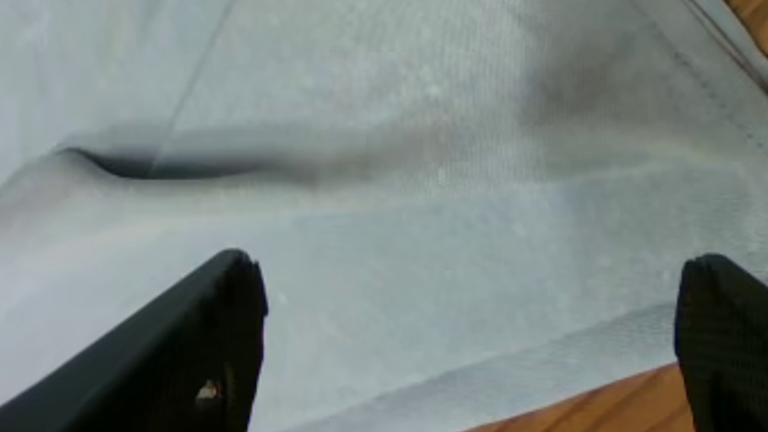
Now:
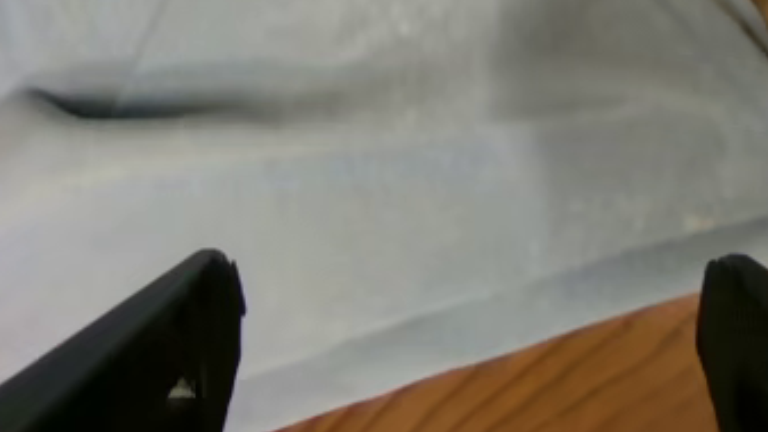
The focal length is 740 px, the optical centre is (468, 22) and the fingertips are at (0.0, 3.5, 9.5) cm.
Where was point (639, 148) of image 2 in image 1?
[665, 204]
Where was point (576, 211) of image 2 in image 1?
[605, 265]
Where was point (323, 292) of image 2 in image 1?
[357, 347]
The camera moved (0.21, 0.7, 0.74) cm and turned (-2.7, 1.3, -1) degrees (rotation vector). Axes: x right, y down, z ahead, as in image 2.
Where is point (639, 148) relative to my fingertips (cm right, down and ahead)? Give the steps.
In image 1: (665, 204)
Lens distortion: small
Corrected for the turn = (665, 204) rotated by (2.7, -1.3, 1) degrees = (642, 170)
Shift in y = 170 − 148 = 22 px
Pixels from centre = 170 − 22 = 148 px
Depth = (focal length × move down − pixels from centre × move ahead) / shift = (740 × 0.7 − 148 × 0.74) / 22 = (518 − 109.52) / 22 = 408.48 / 22 = 18.6 cm
Right of the camera = (x − centre x) × depth / focal length = (639 − 468) × 18.6 / 740 = 4.3 cm
Down from the camera = (y − centre y) × depth / focal length = (148 − 22) × 18.6 / 740 = 3.2 cm
From the fingertips = (right, down, depth) − fingertips = (4.3, 3.2, 18.6) − (0.0, 3.5, 9.5) = (4.3, -0.3, 9.1) cm
Is that point where the fingertips would close? no
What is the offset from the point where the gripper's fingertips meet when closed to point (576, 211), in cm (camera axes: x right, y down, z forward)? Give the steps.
In image 1: (605, 265)
Lens distortion: small, but there's too little parallax to triangulate reliably
Estimated depth ≈ 19.9 cm
Right of the camera = (x − centre x) × depth / focal length = (576 − 468) × 19.9 / 740 = 2.9 cm
Down from the camera = (y − centre y) × depth / focal length = (211 − 22) × 19.9 / 740 = 5.1 cm
From the fingertips = (right, down, depth) − fingertips = (2.9, 5.1, 19.9) − (0.0, 3.5, 9.5) = (2.9, 1.6, 10.4) cm
Is that point where the fingertips would close? no
